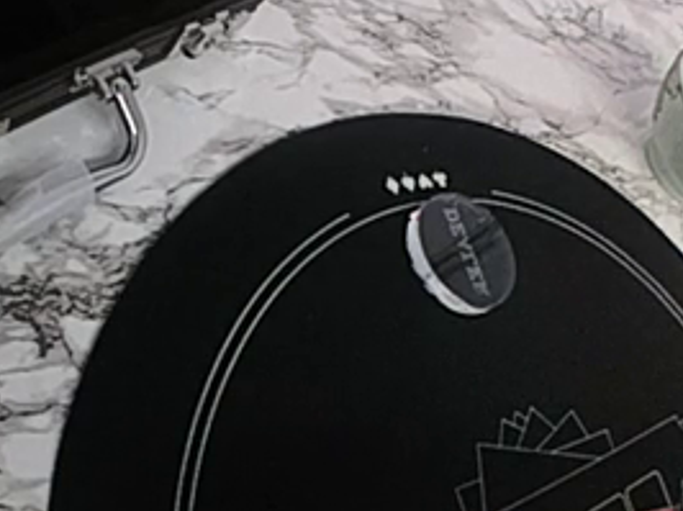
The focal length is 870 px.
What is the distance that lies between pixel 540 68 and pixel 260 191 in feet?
0.833

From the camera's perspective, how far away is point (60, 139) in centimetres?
33.5

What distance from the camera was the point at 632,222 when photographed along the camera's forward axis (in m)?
0.523

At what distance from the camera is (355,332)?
36.9 cm

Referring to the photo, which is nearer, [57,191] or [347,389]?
[57,191]

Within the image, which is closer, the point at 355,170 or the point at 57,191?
the point at 57,191

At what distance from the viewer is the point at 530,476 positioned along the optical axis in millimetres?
389

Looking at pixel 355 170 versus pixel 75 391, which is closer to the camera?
pixel 75 391

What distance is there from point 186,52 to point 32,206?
0.114 metres

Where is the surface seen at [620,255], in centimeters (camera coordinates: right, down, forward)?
(16.6, -0.2, 50.1)

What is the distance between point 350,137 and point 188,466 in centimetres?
18.6

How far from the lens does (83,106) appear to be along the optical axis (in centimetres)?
34.7

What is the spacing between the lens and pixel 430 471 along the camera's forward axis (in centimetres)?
36.0

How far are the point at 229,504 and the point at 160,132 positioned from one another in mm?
160

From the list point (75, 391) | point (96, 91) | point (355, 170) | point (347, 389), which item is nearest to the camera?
point (75, 391)

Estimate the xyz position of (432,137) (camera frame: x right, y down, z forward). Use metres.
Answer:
(0.048, -0.062, 0.453)

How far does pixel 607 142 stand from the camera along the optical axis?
55.2 centimetres

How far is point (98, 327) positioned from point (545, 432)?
0.219 metres

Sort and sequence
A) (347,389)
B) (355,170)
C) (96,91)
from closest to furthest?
1. (96,91)
2. (347,389)
3. (355,170)

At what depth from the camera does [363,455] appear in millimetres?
345

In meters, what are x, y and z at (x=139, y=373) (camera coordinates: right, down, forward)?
(-0.074, 0.043, 0.309)

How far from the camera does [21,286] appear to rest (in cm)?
30.1

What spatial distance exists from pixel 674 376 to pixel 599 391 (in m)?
0.073
